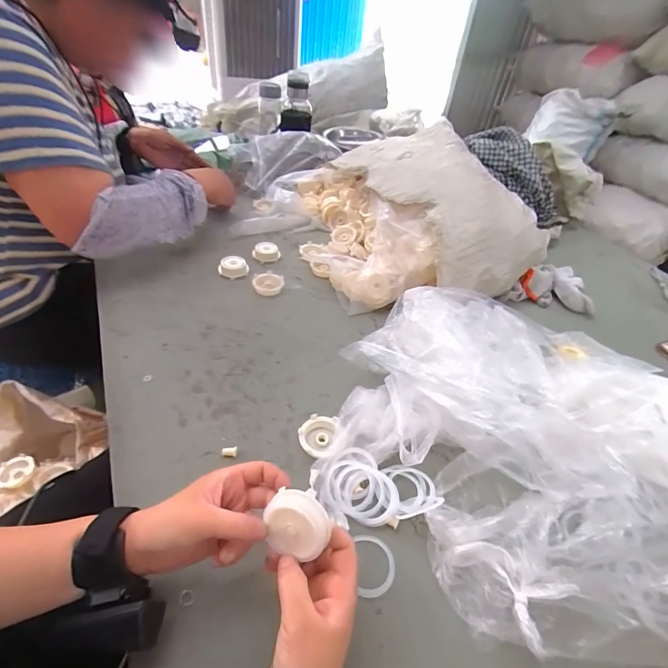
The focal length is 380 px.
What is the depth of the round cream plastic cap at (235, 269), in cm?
69.8
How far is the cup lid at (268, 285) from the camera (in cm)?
68.3
